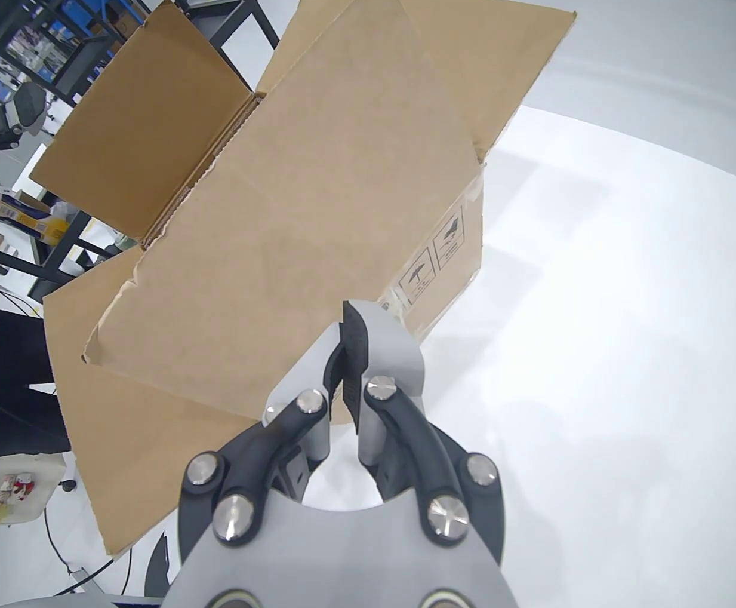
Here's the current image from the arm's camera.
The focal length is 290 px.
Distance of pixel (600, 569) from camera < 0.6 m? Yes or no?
Yes
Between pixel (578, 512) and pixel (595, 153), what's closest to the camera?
Pixel (578, 512)
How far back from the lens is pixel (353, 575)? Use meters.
0.050 m
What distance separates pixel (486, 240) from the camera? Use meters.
0.354 m
